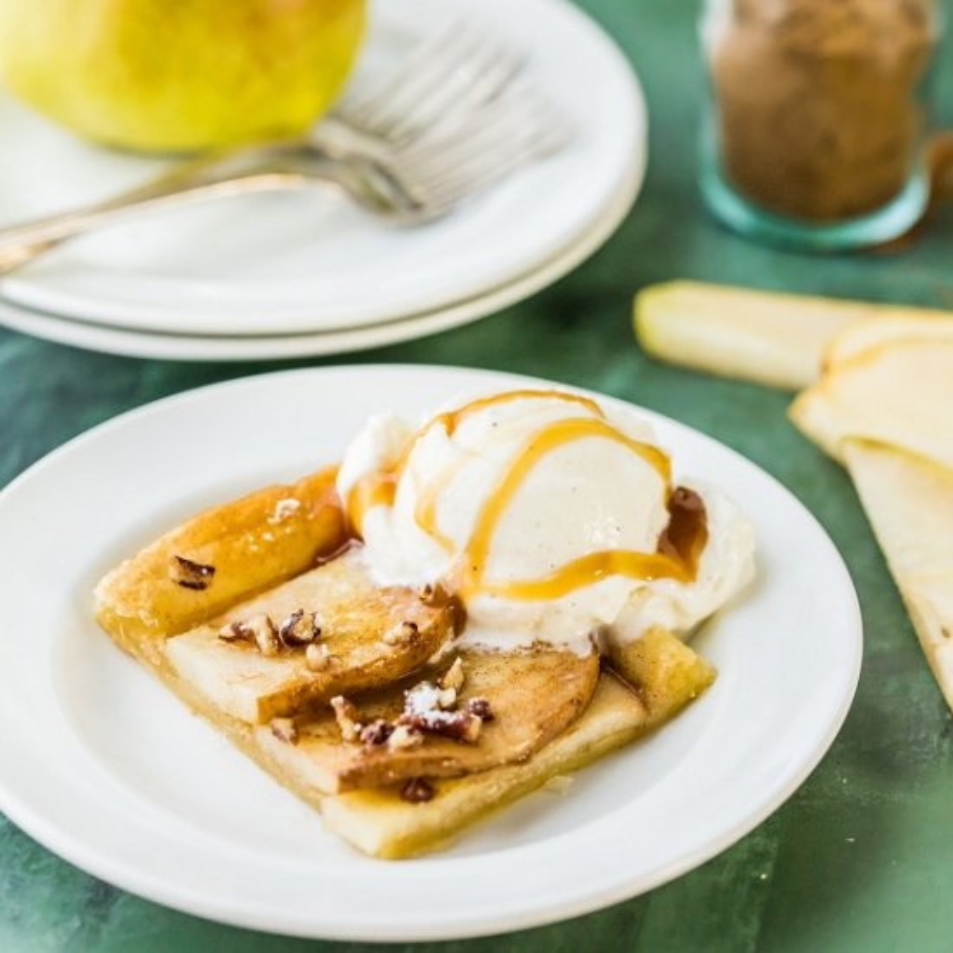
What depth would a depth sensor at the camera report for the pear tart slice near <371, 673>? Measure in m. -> 0.51
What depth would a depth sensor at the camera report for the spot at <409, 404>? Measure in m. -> 0.60
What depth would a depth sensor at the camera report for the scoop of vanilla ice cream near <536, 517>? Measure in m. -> 0.54
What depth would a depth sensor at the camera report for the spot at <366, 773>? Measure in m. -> 0.49
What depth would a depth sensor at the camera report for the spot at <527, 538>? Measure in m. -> 0.54
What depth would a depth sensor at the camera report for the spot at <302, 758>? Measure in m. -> 0.50
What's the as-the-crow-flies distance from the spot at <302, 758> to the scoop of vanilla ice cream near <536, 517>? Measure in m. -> 0.08
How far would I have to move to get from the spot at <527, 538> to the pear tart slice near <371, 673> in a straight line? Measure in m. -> 0.05
